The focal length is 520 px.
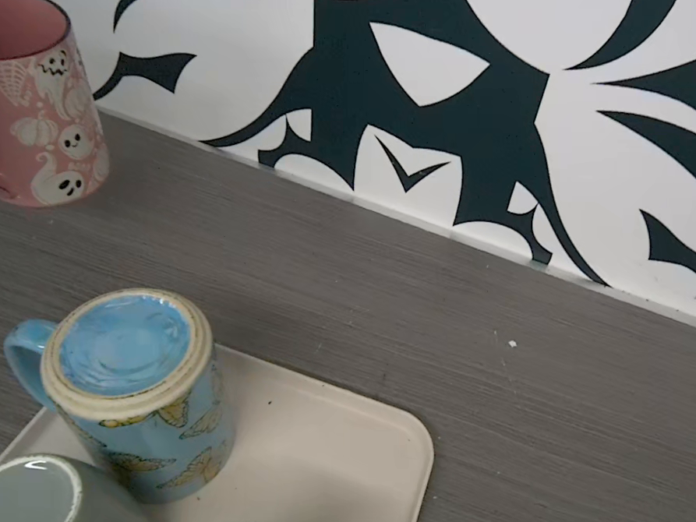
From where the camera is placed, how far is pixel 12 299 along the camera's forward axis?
0.495 metres

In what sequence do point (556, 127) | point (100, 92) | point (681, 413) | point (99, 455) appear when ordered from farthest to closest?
point (100, 92) > point (556, 127) > point (681, 413) > point (99, 455)

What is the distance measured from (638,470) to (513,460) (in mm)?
109

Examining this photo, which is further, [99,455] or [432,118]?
[432,118]

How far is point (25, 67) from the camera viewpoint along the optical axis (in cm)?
38.5

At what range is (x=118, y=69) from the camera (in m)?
0.681

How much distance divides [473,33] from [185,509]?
426 mm

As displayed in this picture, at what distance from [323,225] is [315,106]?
4.79 inches

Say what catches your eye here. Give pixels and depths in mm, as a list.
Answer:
- grey table [553, 401]: 429 mm
- blue butterfly cup [140, 401]: 303 mm
- tray [376, 450]: 399 mm

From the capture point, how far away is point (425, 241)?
561mm

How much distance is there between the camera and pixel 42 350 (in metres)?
0.349

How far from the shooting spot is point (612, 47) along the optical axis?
428 millimetres

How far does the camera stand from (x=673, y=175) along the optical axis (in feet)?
1.508

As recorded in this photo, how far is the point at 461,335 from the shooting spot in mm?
478

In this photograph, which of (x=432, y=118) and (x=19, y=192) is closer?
(x=19, y=192)

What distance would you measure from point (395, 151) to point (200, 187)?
0.673 ft

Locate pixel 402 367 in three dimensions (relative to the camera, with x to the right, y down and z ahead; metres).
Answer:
(0.050, 0.087, 0.455)

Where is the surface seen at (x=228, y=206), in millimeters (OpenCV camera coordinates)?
(-114, -49, 585)
